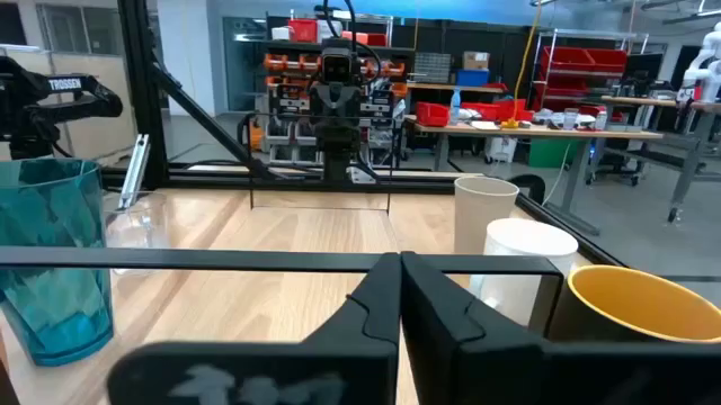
pixel (70, 300)/pixel (691, 228) farther from lens: pixel (691, 228)
pixel (560, 132) camera distance (metres): 2.5
pixel (661, 102) depth from viewpoint (metres): 3.1
point-to-point distance pixel (661, 102)–pixel (560, 132) (metres): 1.4
pixel (156, 97) distance to camera (metres): 0.7
pixel (700, 242) depth value (metres): 2.7
